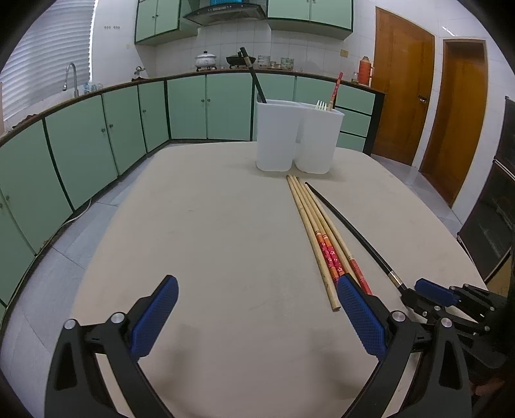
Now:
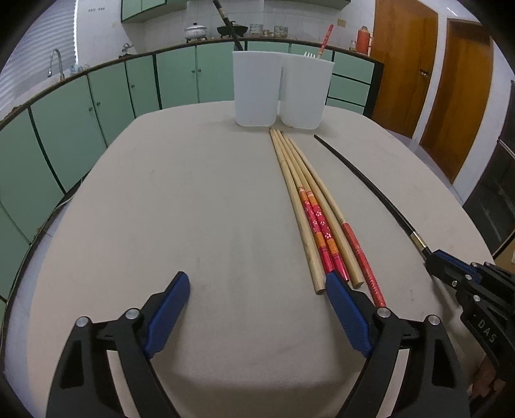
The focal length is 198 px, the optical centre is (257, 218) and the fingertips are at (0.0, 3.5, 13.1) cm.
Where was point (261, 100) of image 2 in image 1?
[281, 149]
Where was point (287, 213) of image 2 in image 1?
[306, 251]
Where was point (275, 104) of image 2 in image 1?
[292, 151]
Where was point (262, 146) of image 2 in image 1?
[281, 192]
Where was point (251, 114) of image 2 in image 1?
[271, 161]
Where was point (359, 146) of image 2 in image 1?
[363, 189]
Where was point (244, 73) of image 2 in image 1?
[268, 125]
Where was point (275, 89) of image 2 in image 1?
[292, 139]
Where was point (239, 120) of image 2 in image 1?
[259, 165]
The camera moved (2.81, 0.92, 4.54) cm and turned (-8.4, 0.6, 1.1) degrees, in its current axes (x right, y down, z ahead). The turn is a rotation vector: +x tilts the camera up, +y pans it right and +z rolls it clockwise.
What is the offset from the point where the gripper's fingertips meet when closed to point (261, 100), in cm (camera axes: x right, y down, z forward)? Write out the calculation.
In image 1: (281, 149)
Lens distortion: noticeable, but triangulation still works here
With the camera's turn undone = (281, 149) rotated by (8.4, -0.6, -1.1) degrees = (279, 114)
Parallax in x = 279 − 261 = 18 px
Pixels from centre = 279 − 257 = 22 px
Depth = (focal length × move right − pixels from centre × move ahead) ÷ parallax = (198 × 2.81 − 22 × 4.54) ÷ 18 = (556.38 − 99.88) ÷ 18 = 456.5 ÷ 18 = 25.4 cm
Right of the camera ≈ 0.6 cm
Down from the camera ≈ -17.4 cm
From the fingertips = (right, down, depth) − fingertips = (0.6, -17.4, 25.4) − (0.0, 3.5, 13.1) = (0.6, -20.9, 12.3) cm
Between the fingers? no
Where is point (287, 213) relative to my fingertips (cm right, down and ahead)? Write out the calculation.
In image 1: (306, 251)
Lens distortion: too large to triangulate
Depth by eye ≈ 16.4 cm
Right of the camera = (x − centre x) × depth ÷ focal length = (287 − 257) × 16.4 ÷ 198 = 2.5 cm
Down from the camera = (y − centre y) × depth ÷ focal length = (213 − 218) × 16.4 ÷ 198 = -0.4 cm
From the fingertips = (right, down, depth) − fingertips = (2.5, -0.4, 16.4) − (0.0, 3.5, 13.1) = (2.5, -3.9, 3.3) cm
Between the fingers? no
